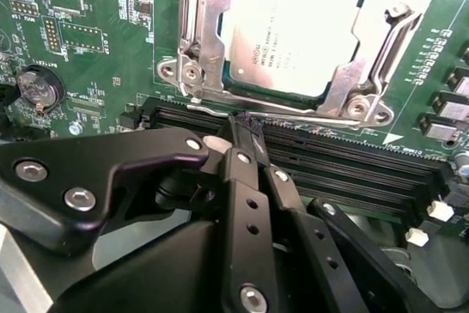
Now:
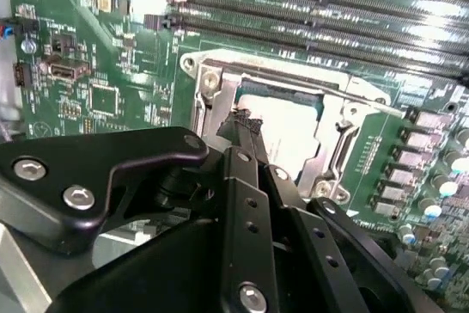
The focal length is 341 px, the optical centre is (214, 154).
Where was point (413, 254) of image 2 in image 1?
[468, 188]
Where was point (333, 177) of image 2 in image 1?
[374, 90]
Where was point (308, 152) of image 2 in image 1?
[341, 56]
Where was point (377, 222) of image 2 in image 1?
[426, 149]
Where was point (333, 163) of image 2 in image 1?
[376, 70]
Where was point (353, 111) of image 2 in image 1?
out of view
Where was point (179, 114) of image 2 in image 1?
[163, 8]
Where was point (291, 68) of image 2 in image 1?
out of view
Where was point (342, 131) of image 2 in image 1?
[393, 21]
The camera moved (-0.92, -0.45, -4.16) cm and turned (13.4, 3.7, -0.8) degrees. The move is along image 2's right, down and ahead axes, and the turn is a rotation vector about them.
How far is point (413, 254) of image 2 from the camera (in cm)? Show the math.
In image 1: (468, 188)
Lens distortion: small
Without the rotation = (468, 188) rotated by (-13.4, -3.7, 0.8) degrees = (446, 272)
Parallax in x = 446 − 413 = 33 px
Pixels from centre = 446 − 214 = 232 px
Depth = (focal length × move right − pixels from centre × move ahead) ÷ parallax = (341 × (-0.92) − 232 × (-4.16)) ÷ 33 = (-313.72 − (-965.12)) ÷ 33 = 651.4 ÷ 33 = 19.7 cm
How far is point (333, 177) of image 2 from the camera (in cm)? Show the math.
In image 1: (374, 90)
Lens distortion: small
Without the rotation = (374, 90) rotated by (-13.4, -3.7, 0.8) degrees = (346, 173)
Parallax in x = 346 − 333 = 13 px
Pixels from centre = 346 − 214 = 132 px
Depth = (focal length × move right − pixels from centre × move ahead) ÷ parallax = (341 × (-0.92) − 132 × (-4.16)) ÷ 13 = (-313.72 − (-549.12)) ÷ 13 = 235.4 ÷ 13 = 18.1 cm
